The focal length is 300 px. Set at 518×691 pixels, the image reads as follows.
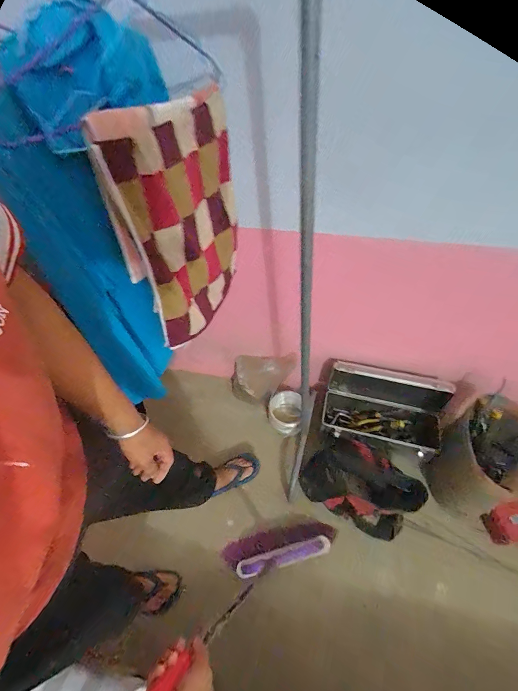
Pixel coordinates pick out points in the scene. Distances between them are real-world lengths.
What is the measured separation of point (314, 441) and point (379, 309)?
0.563m

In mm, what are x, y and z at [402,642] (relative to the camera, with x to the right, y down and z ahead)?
(410, 847, 858)

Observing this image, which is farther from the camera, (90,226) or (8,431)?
(90,226)

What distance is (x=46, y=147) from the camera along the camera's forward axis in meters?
0.397

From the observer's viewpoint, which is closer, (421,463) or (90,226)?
(90,226)

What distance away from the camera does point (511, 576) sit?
0.956 meters

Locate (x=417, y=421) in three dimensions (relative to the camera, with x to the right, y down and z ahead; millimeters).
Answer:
(605, 289, 1149)

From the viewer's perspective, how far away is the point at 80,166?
16.10 inches

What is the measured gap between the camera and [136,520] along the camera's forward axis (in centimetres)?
108.8

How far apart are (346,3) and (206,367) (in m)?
1.232

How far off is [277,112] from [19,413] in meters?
0.550

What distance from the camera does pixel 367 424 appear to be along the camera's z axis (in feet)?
4.012

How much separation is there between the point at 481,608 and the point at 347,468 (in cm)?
51.2

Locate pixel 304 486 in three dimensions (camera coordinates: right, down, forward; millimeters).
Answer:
(172, 540, 1147)

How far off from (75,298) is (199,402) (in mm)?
892

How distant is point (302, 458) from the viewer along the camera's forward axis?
118.7 cm

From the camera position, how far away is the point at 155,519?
3.581ft

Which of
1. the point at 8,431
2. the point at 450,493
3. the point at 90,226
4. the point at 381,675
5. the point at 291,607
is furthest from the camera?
the point at 450,493

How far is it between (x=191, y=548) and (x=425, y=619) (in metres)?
0.750

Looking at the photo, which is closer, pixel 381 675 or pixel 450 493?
pixel 381 675

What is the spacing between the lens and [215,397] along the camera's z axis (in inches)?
52.97

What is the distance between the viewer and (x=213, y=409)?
133.3 centimetres

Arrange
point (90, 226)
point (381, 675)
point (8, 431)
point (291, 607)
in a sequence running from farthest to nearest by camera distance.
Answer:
point (291, 607), point (381, 675), point (90, 226), point (8, 431)
